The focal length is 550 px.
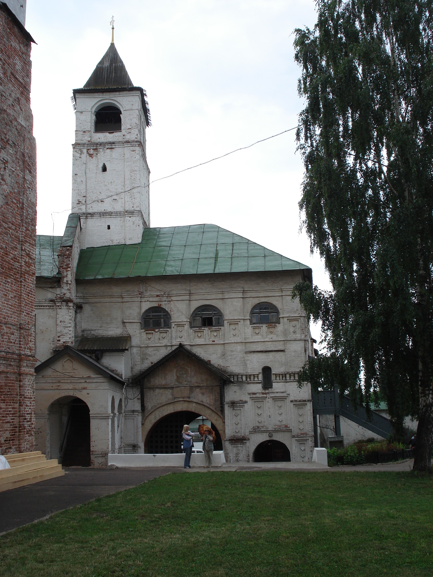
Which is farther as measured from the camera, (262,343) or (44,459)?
(262,343)

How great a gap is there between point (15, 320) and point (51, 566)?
8.59 metres

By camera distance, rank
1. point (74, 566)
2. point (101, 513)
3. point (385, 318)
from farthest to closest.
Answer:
point (385, 318) → point (101, 513) → point (74, 566)

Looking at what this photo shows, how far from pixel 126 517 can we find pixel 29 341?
7042mm

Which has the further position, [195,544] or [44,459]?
[44,459]

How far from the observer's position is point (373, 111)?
14.5 metres

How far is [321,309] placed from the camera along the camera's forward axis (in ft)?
50.5

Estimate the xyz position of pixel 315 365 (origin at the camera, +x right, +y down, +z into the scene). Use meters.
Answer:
(2.64, 2.06, 14.76)

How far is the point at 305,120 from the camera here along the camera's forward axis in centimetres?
1600

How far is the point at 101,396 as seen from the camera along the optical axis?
63.9 feet

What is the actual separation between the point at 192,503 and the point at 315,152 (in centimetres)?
1039

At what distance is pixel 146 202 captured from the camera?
92.3ft

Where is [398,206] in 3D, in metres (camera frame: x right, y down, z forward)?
(4.64, -2.10, 14.15)

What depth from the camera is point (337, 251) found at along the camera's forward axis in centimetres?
1502

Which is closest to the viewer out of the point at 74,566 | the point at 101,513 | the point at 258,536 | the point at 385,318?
the point at 74,566

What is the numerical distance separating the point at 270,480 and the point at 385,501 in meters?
3.25

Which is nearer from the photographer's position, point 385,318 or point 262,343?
point 385,318

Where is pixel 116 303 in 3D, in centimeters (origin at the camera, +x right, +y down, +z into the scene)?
(-426, 62, 2344)

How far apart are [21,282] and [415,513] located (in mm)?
10223

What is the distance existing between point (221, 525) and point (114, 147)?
22.5 meters

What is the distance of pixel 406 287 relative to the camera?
42.3ft

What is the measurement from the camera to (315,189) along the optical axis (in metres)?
15.2

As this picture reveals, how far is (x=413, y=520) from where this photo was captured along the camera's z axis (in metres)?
7.84
